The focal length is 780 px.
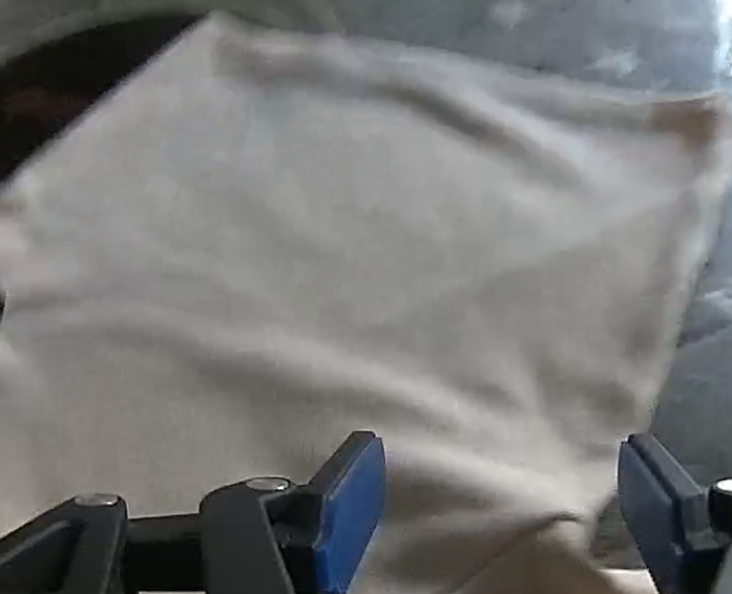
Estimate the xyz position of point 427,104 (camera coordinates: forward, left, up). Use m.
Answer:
(0.333, -0.026, 0.084)

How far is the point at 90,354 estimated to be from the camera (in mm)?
253

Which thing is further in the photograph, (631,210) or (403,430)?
(631,210)

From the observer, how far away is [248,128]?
34.1cm

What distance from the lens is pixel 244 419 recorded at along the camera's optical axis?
0.743 ft

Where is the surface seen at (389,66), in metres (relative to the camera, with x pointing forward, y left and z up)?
(0.363, -0.009, 0.110)

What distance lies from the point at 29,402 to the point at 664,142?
0.26 metres

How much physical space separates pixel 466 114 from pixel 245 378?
154 mm

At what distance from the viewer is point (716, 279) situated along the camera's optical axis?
0.811 feet

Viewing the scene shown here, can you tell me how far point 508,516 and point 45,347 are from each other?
0.17 metres

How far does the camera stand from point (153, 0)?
48.2 cm

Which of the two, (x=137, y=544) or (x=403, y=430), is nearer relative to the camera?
(x=137, y=544)

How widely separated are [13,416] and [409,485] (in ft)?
0.44

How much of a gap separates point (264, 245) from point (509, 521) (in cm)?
14.2

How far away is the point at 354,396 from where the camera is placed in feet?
0.73

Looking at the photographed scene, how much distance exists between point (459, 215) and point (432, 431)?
0.314ft

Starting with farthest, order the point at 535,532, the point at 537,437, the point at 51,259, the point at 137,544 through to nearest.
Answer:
the point at 51,259 > the point at 537,437 > the point at 535,532 > the point at 137,544

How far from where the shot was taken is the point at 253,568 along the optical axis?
79mm

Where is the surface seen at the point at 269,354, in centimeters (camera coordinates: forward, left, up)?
(24.3, 3.0, -1.8)

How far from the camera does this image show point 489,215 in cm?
27.3

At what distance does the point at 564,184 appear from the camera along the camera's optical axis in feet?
0.92

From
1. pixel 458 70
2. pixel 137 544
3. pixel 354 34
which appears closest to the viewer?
pixel 137 544

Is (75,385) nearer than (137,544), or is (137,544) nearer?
(137,544)
